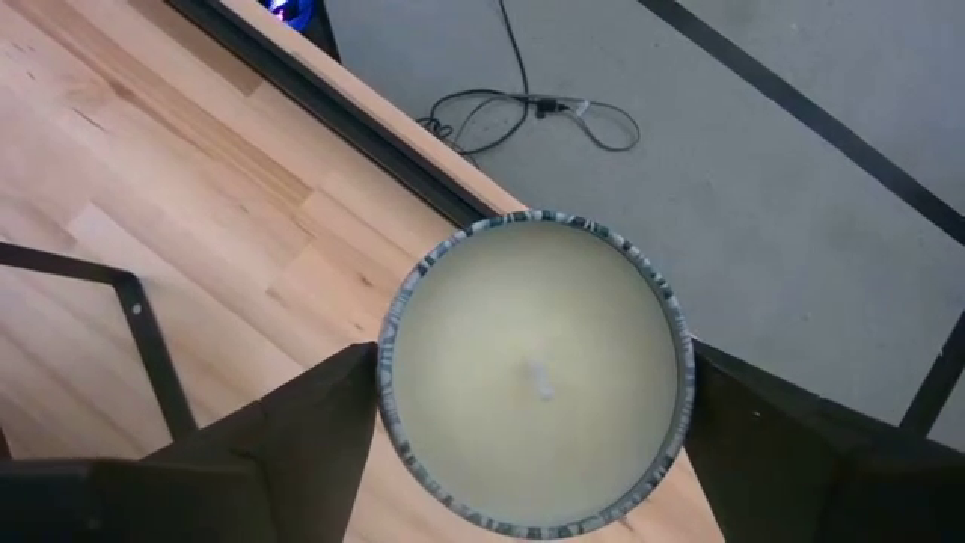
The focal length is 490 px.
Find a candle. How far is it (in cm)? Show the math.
Pixel: (537, 362)
Endpoints: (379, 374), (692, 374)
Size in pixels = 692 - 379 = 313 px
Actual size: about 6.0 cm
Depth = focal length * actual size / size in pixels = 490 * 6.0 / 313 = 9.4 cm
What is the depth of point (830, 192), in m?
1.276
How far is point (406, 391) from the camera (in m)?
0.094
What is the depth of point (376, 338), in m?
0.312
